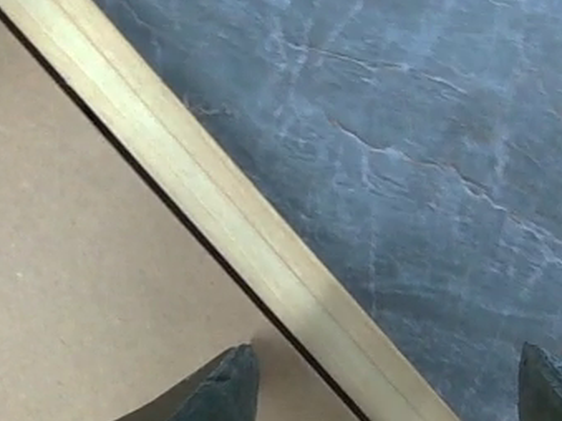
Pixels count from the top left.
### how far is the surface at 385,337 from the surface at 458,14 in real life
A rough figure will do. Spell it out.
eighty millimetres

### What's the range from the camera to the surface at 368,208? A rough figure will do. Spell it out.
one hundred seventy-two millimetres

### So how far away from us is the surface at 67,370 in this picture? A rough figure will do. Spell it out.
one hundred sixty millimetres

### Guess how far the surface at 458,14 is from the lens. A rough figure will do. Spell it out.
one hundred seventy-three millimetres

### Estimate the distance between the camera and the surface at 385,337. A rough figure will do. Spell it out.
one hundred fifty-seven millimetres

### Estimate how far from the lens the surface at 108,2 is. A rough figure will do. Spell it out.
one hundred seventy-six millimetres

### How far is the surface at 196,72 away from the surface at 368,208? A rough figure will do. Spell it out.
fifty-one millimetres

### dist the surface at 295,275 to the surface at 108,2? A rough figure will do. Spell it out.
seventy-seven millimetres

